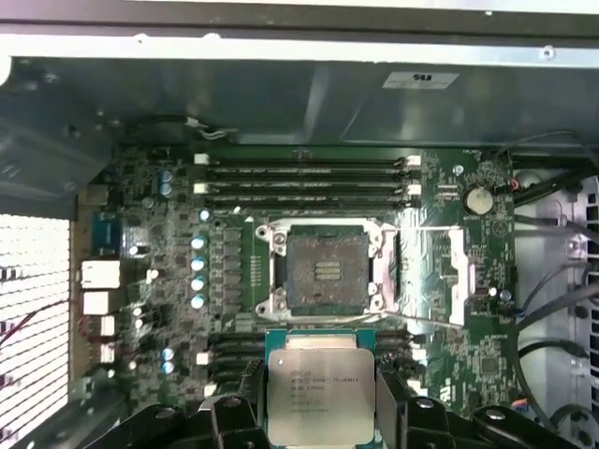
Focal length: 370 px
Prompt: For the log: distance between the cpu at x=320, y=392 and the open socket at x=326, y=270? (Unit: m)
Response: ~0.128 metres

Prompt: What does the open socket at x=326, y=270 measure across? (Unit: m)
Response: Looks like 0.089 metres.

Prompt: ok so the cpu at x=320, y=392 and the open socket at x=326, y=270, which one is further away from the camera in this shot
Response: The open socket is deeper.

